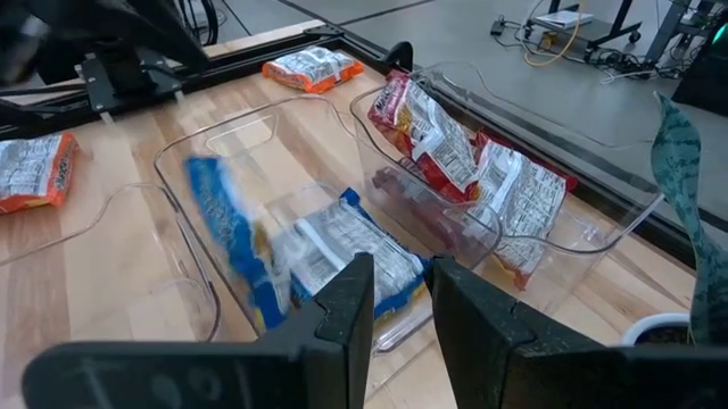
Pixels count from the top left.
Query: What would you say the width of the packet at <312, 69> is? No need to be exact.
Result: approx. 5 inches
